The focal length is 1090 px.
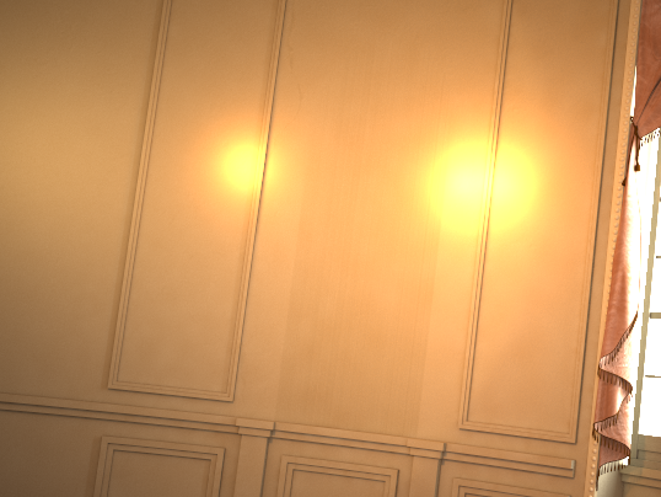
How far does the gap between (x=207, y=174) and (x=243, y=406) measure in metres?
1.37

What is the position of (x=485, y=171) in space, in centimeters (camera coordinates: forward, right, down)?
(604, 87, -43)

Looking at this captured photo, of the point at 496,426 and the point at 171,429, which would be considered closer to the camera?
the point at 496,426

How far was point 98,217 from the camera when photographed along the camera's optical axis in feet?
21.2

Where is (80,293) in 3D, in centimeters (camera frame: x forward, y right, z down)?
(639, -140, 26)

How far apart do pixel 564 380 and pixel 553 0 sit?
2.12 metres

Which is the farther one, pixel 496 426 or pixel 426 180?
pixel 426 180

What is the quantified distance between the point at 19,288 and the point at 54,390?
1.98 feet

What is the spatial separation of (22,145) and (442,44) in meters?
2.44

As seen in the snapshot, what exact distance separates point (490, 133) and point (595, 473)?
196 centimetres

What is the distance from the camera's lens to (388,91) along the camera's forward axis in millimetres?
6387

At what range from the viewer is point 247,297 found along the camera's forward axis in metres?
6.40

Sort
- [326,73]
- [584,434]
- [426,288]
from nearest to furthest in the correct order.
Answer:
[584,434]
[426,288]
[326,73]

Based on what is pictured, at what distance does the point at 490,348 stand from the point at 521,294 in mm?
341

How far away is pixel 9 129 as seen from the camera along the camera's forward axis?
6.39 metres

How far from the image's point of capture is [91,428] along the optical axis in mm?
6325

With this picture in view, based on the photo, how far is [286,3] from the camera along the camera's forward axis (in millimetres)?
6606

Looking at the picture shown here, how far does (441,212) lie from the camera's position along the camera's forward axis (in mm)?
6144

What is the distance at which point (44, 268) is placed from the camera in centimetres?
637

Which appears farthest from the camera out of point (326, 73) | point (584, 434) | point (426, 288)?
point (326, 73)

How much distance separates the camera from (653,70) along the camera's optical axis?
5.51 metres

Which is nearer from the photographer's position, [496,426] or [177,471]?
[496,426]

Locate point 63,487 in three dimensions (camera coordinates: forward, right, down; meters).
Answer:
(6.27, -1.48, 1.33)
